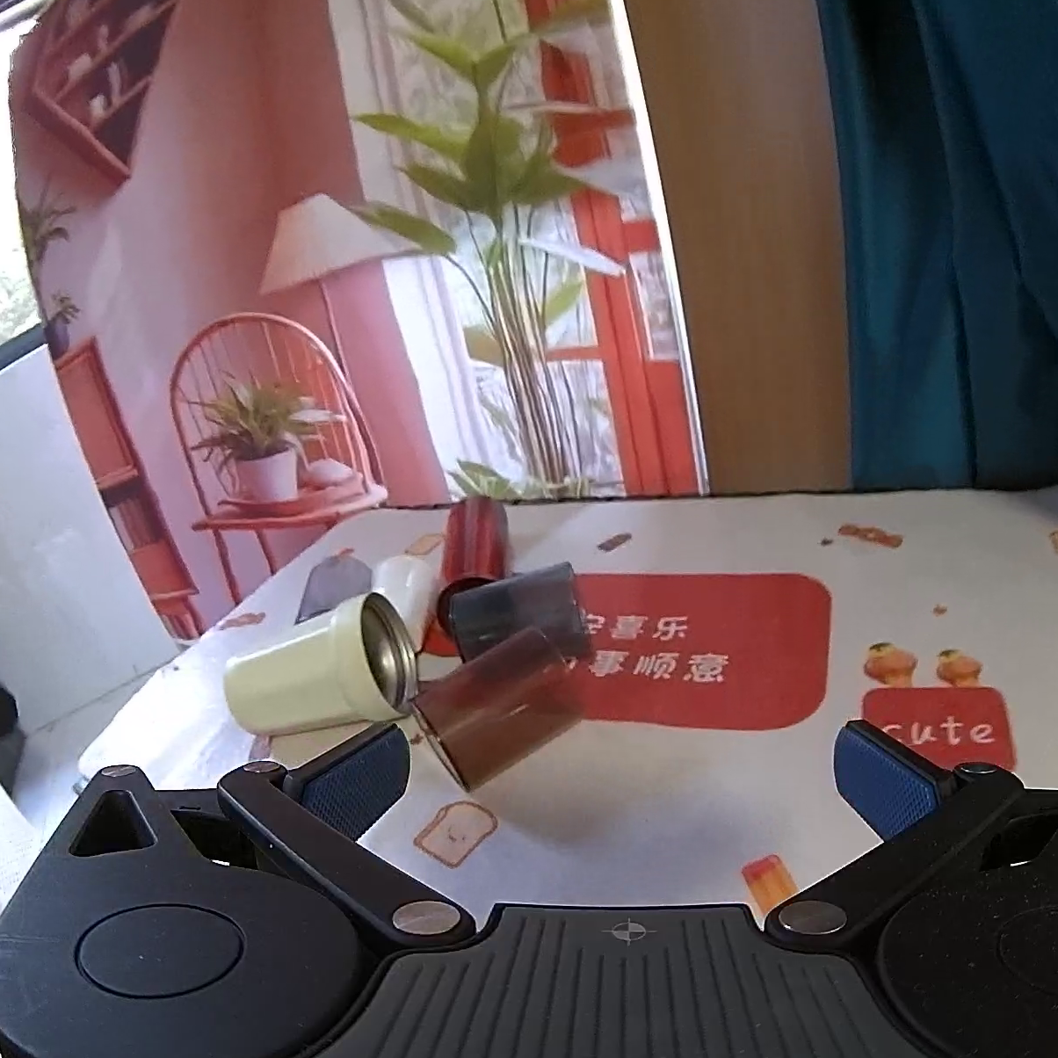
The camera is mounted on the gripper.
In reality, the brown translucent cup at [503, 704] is seven centimetres wide.
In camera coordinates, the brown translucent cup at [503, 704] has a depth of forty-one centimetres.
